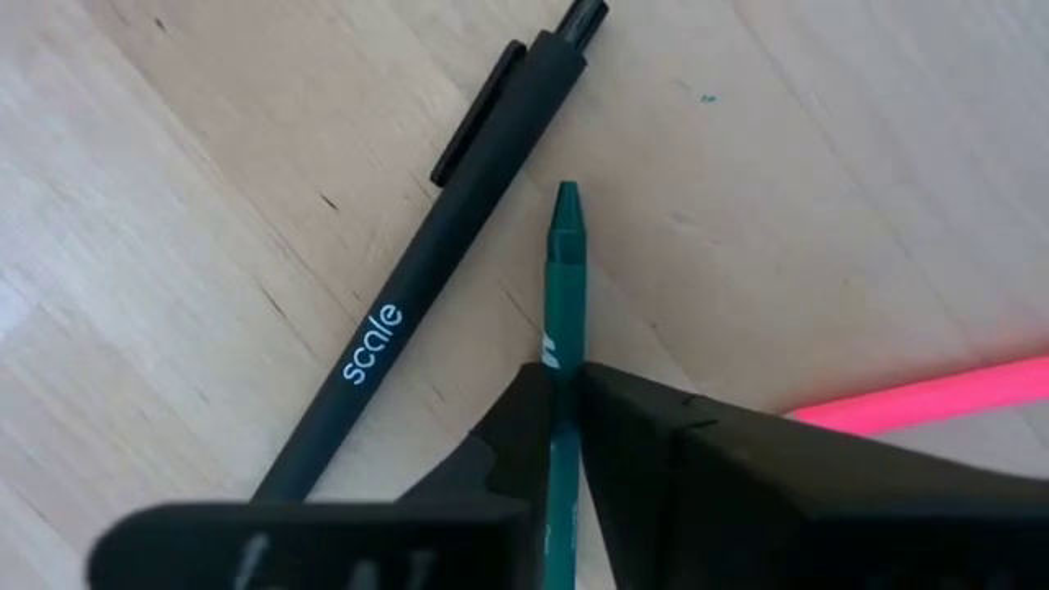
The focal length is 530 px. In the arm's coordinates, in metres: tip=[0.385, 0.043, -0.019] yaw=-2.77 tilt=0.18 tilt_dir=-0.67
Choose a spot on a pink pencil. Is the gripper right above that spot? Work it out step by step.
Pink pencil: pixel (918, 399)
Spot straight below the gripper: (572, 386)
Error right in the image ≈ 0.068 m
Error up in the image ≈ -0.001 m
Image right, in the arm's axes = (cos(yaw), sin(yaw)) = (cos(-2.77), sin(-2.77)) = (-0.932, -0.363)
Image up, in the arm's axes = (-sin(yaw), cos(yaw)) = (0.363, -0.932)
Move = error right * image right + error up * image up = 0.068 * (-0.932, -0.363) + (-0.001) * (0.363, -0.932) = (-0.064, -0.024) m
Target = tip + move = (0.385, 0.043) + (-0.064, -0.024) = (0.321, 0.019) m
Distance to move = sqrt((-0.064)^2 + (-0.024)^2) = 0.068 m
Lined up (within 0.02 m)? 0.068 >= 0.02, so no
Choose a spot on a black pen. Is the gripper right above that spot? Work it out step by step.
Black pen: pixel (425, 281)
Spot straight below the gripper: (572, 386)
Error right in the image ≈ -0.028 m
Error up in the image ≈ 0.022 m
Image right, in the arm's axes = (cos(yaw), sin(yaw)) = (cos(-2.77), sin(-2.77)) = (-0.932, -0.363)
Image up, in the arm's axes = (-sin(yaw), cos(yaw)) = (0.363, -0.932)
Move = error right * image right + error up * image up = -0.028 * (-0.932, -0.363) + 0.022 * (0.363, -0.932) = (0.034, -0.010) m
Target = tip + move = (0.385, 0.043) + (0.034, -0.010) = (0.419, 0.033) m
Distance to move = sqrt(0.034^2 + (-0.010)^2) = 0.035 m
Lined up (within 0.02 m)? 0.035 >= 0.02, so no
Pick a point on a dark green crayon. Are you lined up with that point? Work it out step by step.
Dark green crayon: pixel (564, 246)
Spot straight below the gripper: (572, 386)
Error right in the image ≈ -0.002 m
Error up in the image ≈ 0.029 m
Image right, in the arm's axes = (cos(yaw), sin(yaw)) = (cos(-2.77), sin(-2.77)) = (-0.932, -0.363)
Image up, in the arm's axes = (-sin(yaw), cos(yaw)) = (0.363, -0.932)
Move = error right * image right + error up * image up = -0.002 * (-0.932, -0.363) + 0.029 * (0.363, -0.932) = (0.012, -0.026) m
Target = tip + move = (0.385, 0.043) + (0.012, -0.026) = (0.397, 0.017) m
Distance to move = sqrt(0.012^2 + (-0.026)^2) = 0.029 m
Lined up (within 0.02 m)? 0.029 >= 0.02, so no
